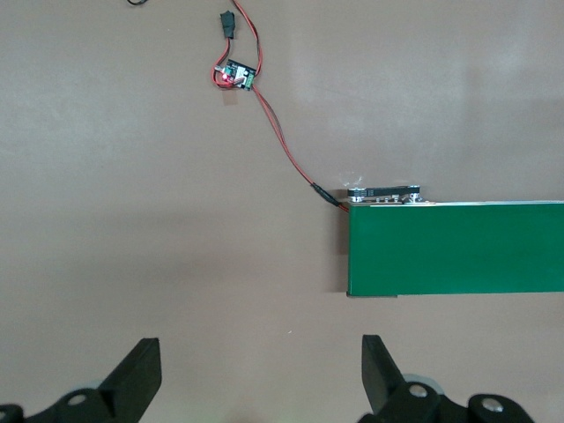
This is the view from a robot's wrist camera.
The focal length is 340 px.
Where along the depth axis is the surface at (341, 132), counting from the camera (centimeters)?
Around 57.6 cm.
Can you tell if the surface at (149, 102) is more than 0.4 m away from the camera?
Yes.
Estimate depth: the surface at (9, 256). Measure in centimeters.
Around 61.5 cm.
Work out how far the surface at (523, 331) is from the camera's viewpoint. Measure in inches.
Around 25.3 in.
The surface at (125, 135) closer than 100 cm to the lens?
Yes.
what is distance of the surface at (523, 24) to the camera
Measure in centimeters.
Around 54.3 cm.
